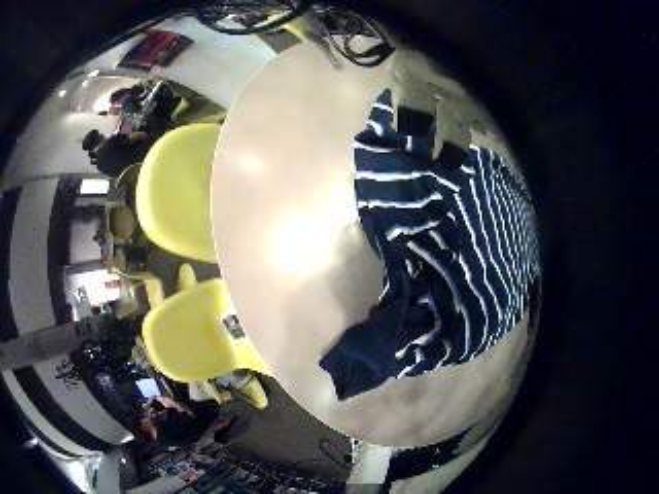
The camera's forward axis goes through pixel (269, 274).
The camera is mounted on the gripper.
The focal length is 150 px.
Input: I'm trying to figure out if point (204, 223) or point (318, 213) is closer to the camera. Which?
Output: point (318, 213)
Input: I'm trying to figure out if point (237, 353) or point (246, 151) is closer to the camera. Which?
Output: point (246, 151)
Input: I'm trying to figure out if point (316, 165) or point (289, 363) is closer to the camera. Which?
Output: point (316, 165)
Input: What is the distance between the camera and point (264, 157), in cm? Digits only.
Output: 18.4
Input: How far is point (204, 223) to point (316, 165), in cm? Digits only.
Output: 32.3
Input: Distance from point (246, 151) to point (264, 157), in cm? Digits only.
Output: 4.2
